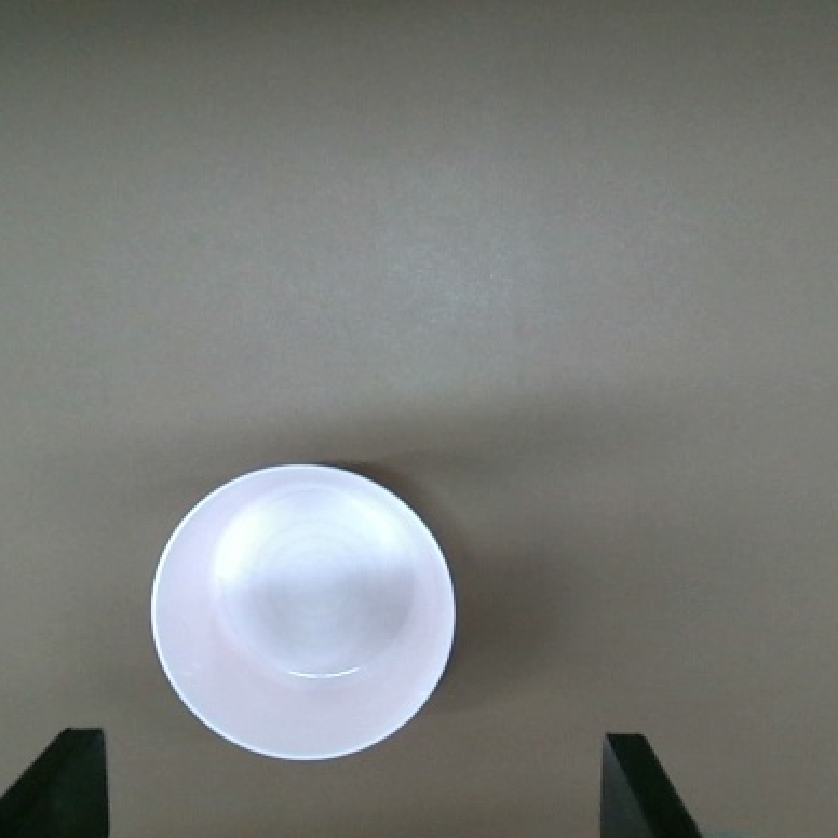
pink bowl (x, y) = x=305, y=612
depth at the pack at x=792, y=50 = No pack in view
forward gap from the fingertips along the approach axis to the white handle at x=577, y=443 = No white handle in view
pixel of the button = No button in this image
